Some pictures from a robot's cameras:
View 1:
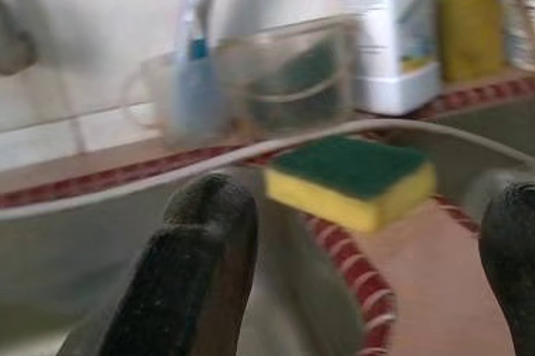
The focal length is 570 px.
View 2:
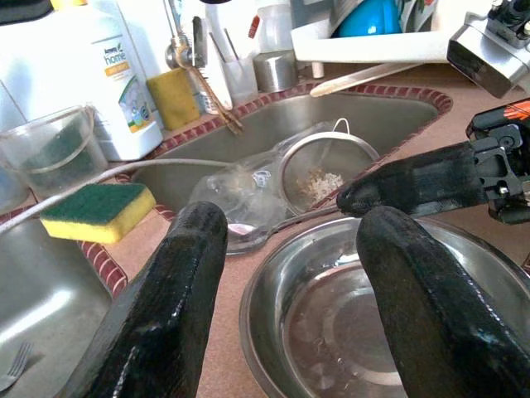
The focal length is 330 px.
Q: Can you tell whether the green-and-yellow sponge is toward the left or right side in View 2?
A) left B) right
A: A
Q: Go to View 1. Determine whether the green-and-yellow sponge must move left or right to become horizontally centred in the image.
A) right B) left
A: B
